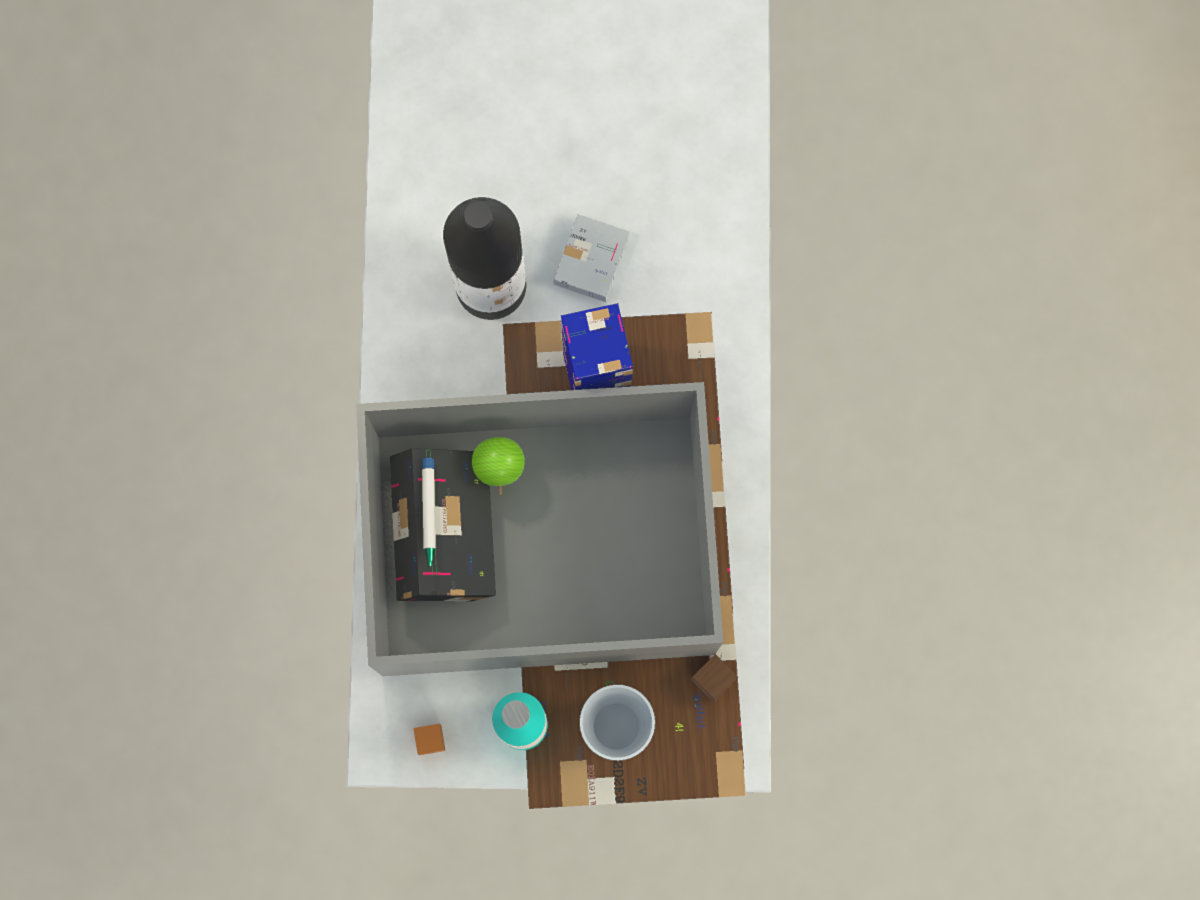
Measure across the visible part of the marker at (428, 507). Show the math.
Real size ≈ 13.3 cm
Edge pixels: (427, 458), (430, 570)
Size in pixels = sqrt((430 - 427)^2 + (570 - 458)^2) = 112 px
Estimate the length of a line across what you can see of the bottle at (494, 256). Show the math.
Real size ≈ 8.4 cm
Edge pixels: (449, 263), (522, 253)
Size in pixels = sqrt((522 - 449)^2 + (263 - 253)^2) = 74 px
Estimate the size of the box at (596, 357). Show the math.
Real size ≈ 9.4 cm
Edge pixels: (587, 310), (603, 387)
Size in pixels = sqrt((603 - 587)^2 + (387 - 310)^2) = 79 px
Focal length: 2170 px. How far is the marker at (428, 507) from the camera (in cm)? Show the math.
Distance from the camera = focal length * real size / size in pixels = 2170 * 13.3 / 112 = 257.7 cm
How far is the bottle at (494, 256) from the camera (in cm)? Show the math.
Distance from the camera = focal length * real size / size in pixels = 2170 * 8.4 / 74 = 246.3 cm
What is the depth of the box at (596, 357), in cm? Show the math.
Distance from the camera = focal length * real size / size in pixels = 2170 * 9.4 / 79 = 258.2 cm
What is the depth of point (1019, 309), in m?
3.544
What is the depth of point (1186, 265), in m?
3.558
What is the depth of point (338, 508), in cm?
348.2
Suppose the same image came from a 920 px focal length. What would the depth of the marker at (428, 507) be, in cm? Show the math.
Distance from the camera = focal length * real size / size in pixels = 920 * 13.3 / 112 = 109.2 cm
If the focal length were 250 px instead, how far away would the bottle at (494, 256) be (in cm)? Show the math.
Distance from the camera = focal length * real size / size in pixels = 250 * 8.4 / 74 = 28.4 cm
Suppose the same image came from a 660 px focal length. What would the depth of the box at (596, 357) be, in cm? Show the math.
Distance from the camera = focal length * real size / size in pixels = 660 * 9.4 / 79 = 78.5 cm
